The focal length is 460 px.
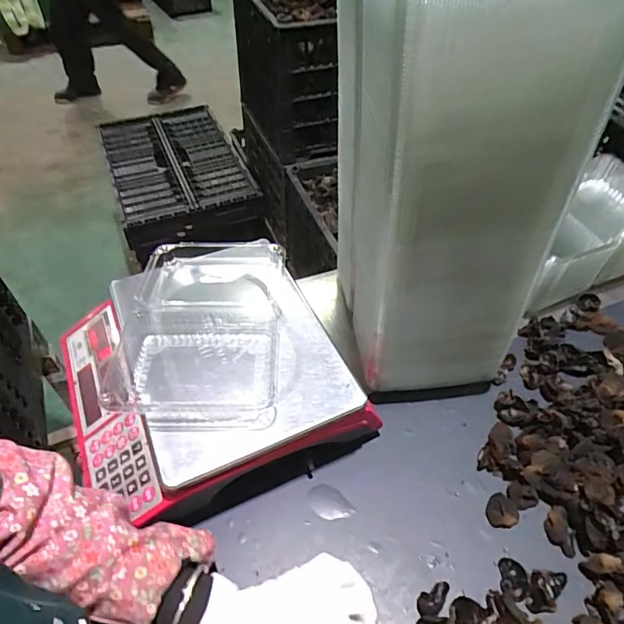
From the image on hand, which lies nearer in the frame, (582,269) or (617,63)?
(617,63)

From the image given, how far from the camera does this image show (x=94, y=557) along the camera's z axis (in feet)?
1.189

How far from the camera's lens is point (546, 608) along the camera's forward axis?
453 mm

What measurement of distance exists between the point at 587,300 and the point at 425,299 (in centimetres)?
37.3

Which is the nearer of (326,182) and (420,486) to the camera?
(420,486)

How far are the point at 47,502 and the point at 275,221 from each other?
102.9 centimetres

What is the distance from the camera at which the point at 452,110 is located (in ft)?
1.103

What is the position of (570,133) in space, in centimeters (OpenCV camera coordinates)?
(19.9, -13.7, 35.6)

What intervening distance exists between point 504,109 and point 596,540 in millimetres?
436

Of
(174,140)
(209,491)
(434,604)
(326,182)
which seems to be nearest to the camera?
(434,604)

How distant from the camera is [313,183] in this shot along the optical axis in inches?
42.74

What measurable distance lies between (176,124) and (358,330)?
1.415 m

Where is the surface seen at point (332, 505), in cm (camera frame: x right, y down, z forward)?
(2.3, 22.0, 52.4)

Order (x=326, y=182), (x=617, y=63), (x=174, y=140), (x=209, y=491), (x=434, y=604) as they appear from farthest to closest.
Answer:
1. (x=174, y=140)
2. (x=326, y=182)
3. (x=209, y=491)
4. (x=434, y=604)
5. (x=617, y=63)

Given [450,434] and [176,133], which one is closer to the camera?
[450,434]

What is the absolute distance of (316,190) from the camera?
107.7cm

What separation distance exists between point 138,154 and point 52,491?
4.660 ft

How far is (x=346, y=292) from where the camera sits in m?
0.671

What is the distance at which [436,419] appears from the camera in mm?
601

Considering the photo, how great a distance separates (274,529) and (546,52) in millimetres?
504

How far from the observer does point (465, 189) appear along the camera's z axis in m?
0.385

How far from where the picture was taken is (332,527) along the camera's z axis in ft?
1.677

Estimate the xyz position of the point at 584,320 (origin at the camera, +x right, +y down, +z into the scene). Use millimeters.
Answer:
(404, 12, 685)
